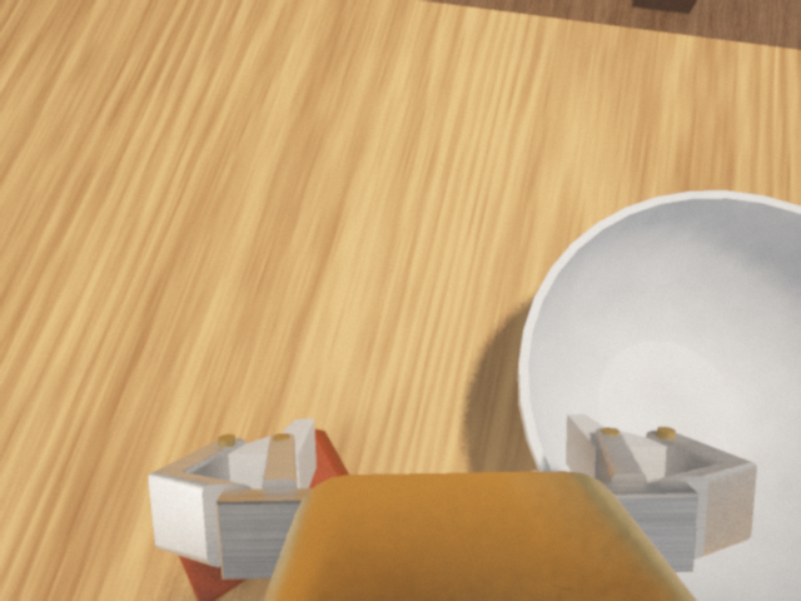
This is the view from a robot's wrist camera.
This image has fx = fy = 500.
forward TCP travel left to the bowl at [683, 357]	2.9 in
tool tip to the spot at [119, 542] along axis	2.2 in
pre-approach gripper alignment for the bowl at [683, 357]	4.6 in right, then 0.3 in up
